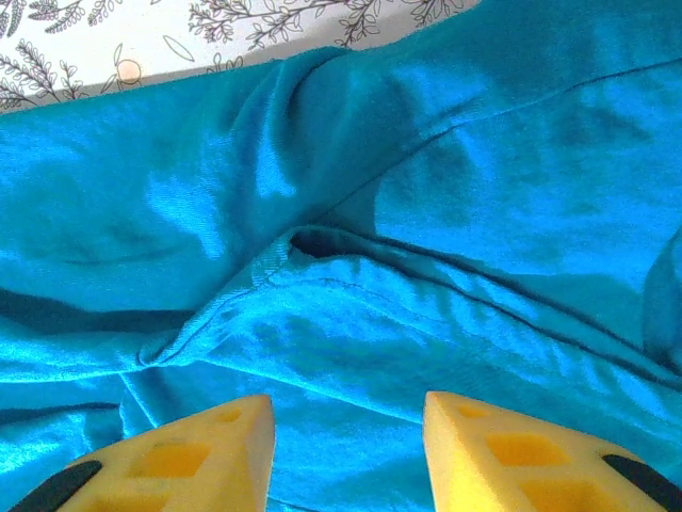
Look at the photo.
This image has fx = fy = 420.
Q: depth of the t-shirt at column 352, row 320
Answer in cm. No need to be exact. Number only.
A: 15
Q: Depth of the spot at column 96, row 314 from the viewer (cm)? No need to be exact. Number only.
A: 16
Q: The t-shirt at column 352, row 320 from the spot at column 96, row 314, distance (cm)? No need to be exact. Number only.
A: 10
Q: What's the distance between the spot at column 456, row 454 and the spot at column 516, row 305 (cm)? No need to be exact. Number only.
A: 8
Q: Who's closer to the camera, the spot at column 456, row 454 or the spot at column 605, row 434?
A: spot at column 456, row 454
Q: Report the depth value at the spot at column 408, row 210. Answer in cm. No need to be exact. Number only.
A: 14
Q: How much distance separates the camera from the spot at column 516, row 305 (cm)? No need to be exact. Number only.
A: 13
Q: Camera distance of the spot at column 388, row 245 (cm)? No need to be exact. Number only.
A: 14
